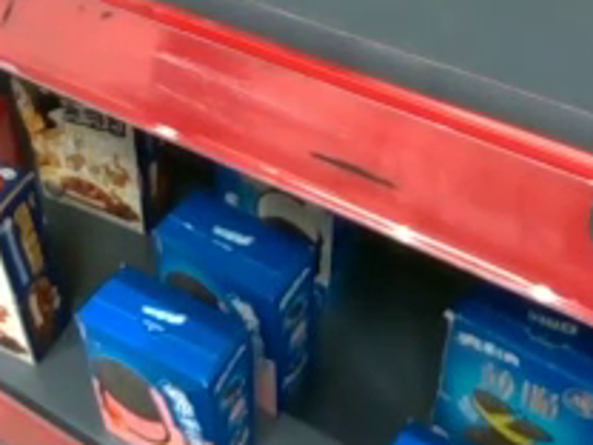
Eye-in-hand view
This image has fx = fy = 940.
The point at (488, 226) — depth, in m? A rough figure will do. Roughly 0.26 metres.
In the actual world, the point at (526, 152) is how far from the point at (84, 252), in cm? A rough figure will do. Roughly 54 centimetres in a straight line.
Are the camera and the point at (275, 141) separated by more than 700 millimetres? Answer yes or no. No.
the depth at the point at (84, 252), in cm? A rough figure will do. Estimated at 74 centimetres.
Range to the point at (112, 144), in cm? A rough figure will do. Roughly 70 centimetres from the viewpoint.
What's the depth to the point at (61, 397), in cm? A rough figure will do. The point at (61, 397) sits about 65 centimetres away.
